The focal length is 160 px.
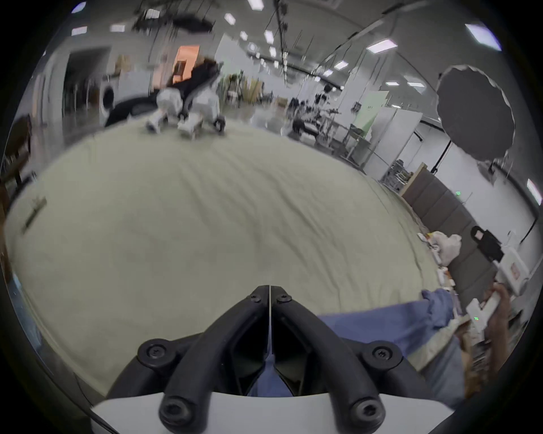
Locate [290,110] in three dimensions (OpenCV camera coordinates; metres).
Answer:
(0.743, -4.336, 5.503)

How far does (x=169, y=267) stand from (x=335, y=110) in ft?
14.288

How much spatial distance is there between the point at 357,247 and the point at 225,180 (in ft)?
1.126

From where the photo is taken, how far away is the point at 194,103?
468 millimetres

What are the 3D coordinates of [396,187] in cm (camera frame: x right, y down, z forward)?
(311.9, -74.4, 316.8)

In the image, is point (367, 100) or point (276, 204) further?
point (367, 100)

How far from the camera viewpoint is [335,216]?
40.4cm

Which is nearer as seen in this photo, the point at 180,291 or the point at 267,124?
the point at 180,291

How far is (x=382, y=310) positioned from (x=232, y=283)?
286 millimetres

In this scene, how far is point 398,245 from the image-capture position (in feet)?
1.474

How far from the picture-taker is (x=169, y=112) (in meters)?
0.499

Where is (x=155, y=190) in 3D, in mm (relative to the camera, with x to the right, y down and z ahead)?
(-216, -49, 243)

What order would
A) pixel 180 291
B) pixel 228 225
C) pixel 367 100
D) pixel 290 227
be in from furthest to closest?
pixel 367 100, pixel 290 227, pixel 228 225, pixel 180 291

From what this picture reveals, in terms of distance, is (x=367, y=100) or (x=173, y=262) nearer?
(x=173, y=262)

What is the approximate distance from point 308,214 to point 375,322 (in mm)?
269

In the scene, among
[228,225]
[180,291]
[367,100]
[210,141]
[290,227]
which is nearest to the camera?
[180,291]

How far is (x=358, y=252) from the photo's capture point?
33.1 cm

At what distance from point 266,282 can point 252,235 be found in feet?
0.266

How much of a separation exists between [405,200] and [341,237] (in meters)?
1.226

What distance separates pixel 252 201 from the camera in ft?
1.058

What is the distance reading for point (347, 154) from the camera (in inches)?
152.37

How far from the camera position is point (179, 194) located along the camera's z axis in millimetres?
262

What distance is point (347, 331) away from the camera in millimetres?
183
